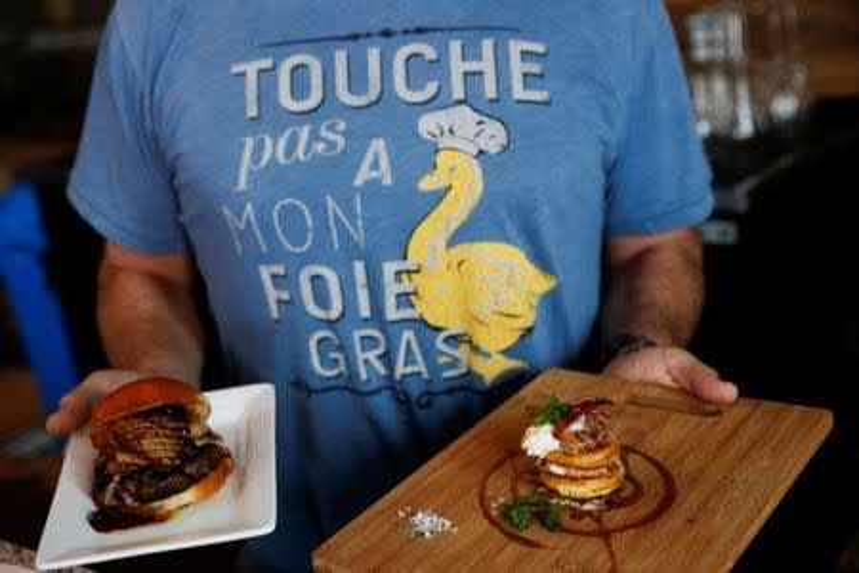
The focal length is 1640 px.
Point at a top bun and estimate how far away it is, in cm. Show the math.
Location: (146, 402)
Endpoints: (92, 415), (201, 392)
Size in pixels = sqrt((201 - 92)^2 + (415 - 392)^2) = 111 px
Physical size ≈ 8.7 cm
Depth = focal length * physical size / size in pixels = 1640 * 8.7 / 111 = 128.5 cm
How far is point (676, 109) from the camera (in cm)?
146.1
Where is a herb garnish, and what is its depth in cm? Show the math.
Location: (533, 510)
Endpoints: (502, 509), (562, 514)
Size in pixels = sqrt((562 - 502)^2 + (514 - 509)^2) = 60 px
Physical size ≈ 4.1 cm
Depth = focal length * physical size / size in pixels = 1640 * 4.1 / 60 = 112.1 cm
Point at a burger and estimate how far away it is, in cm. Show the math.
Location: (153, 453)
Endpoints: (111, 530), (188, 384)
Size in pixels = sqrt((188 - 111)^2 + (530 - 384)^2) = 165 px
Physical size ≈ 12.7 cm
Depth = focal length * physical size / size in pixels = 1640 * 12.7 / 165 = 126.2 cm
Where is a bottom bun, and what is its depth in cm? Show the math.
Location: (188, 493)
Endpoints: (125, 512), (233, 465)
Size in pixels = sqrt((233 - 125)^2 + (512 - 465)^2) = 118 px
Physical size ≈ 9.2 cm
Depth = focal length * physical size / size in pixels = 1640 * 9.2 / 118 = 127.9 cm
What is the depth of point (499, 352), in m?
1.425
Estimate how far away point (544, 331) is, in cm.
143.3
